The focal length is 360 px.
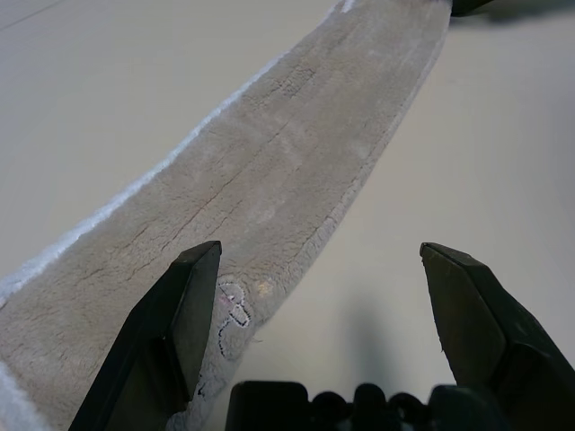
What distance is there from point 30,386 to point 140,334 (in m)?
0.125

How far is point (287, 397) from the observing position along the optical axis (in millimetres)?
61

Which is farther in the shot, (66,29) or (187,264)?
(66,29)

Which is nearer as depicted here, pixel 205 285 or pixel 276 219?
pixel 205 285

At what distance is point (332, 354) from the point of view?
0.165 m

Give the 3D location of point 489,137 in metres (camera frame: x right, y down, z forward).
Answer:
(0.147, -0.058, 0.256)

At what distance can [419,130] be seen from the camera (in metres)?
0.260

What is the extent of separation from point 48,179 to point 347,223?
19.7 cm

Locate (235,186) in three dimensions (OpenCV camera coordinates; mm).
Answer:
(-31, -19, 213)

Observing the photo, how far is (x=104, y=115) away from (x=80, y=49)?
11.6cm

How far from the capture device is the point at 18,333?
0.561 ft

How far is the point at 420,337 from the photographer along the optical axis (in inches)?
6.66

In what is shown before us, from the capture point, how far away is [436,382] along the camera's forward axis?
0.157m

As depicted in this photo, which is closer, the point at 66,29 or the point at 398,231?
the point at 398,231

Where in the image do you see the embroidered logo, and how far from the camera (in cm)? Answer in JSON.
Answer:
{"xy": [236, 314], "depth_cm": 17.5}

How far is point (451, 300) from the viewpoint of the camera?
0.098m

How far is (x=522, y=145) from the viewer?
0.251 metres

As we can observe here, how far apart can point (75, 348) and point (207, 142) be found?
14.2 cm
